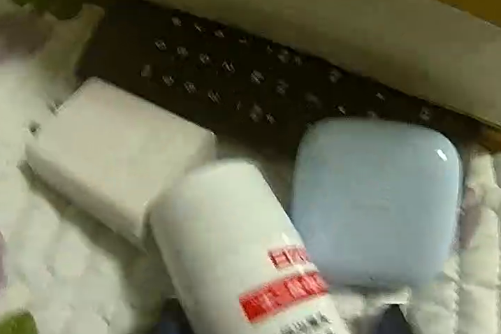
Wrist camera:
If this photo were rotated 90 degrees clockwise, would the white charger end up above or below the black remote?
above
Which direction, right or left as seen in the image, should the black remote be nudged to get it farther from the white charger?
right
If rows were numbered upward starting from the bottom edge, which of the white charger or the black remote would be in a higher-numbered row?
the black remote
